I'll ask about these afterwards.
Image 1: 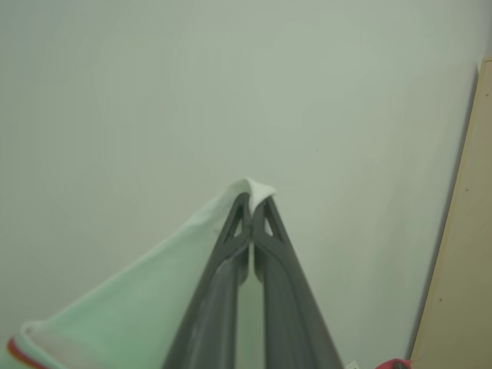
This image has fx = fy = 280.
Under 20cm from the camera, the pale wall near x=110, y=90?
No
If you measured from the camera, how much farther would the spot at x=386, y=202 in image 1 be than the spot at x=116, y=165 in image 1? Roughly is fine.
44cm
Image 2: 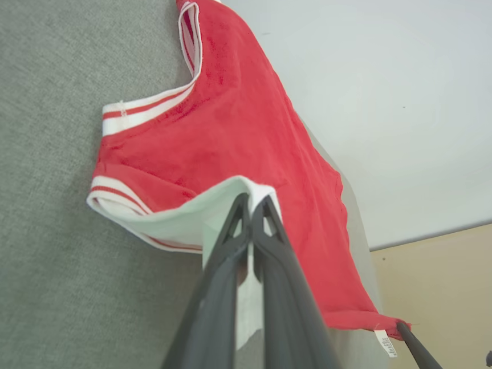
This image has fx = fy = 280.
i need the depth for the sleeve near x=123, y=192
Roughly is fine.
18cm
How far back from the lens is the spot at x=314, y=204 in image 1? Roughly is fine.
63cm
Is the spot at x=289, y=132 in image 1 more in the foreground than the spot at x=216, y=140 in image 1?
No
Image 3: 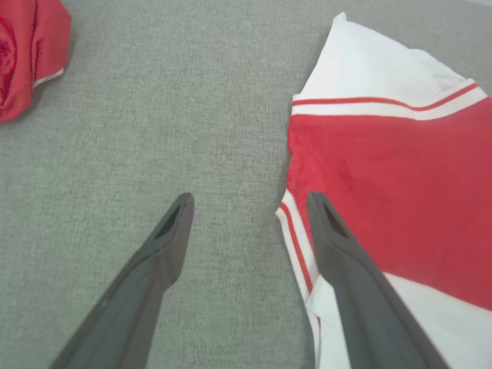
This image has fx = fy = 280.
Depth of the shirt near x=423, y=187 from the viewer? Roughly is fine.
19cm
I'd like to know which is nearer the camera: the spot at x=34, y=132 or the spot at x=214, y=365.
The spot at x=214, y=365
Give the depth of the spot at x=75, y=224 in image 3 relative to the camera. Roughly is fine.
16cm
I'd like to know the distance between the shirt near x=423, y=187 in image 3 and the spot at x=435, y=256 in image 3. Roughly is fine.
5cm
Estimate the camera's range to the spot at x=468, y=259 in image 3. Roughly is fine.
17cm
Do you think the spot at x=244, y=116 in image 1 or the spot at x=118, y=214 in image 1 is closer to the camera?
The spot at x=118, y=214 in image 1
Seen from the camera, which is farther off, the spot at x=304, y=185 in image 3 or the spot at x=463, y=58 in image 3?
The spot at x=463, y=58 in image 3
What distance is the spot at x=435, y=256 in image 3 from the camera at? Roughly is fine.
17cm
